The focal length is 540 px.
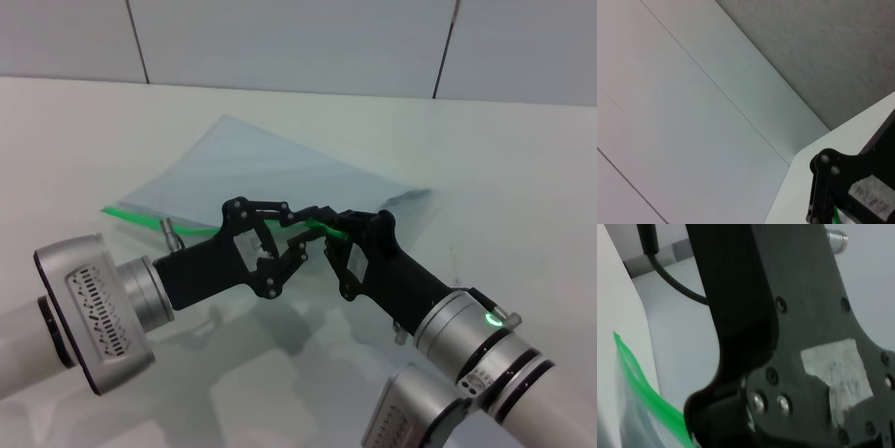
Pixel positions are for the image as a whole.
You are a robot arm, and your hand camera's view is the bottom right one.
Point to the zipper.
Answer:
(635, 368)

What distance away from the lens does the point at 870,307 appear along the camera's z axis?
693 millimetres

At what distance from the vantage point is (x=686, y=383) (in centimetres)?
68.6

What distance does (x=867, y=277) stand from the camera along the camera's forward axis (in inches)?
28.49

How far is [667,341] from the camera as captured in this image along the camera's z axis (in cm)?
73.7
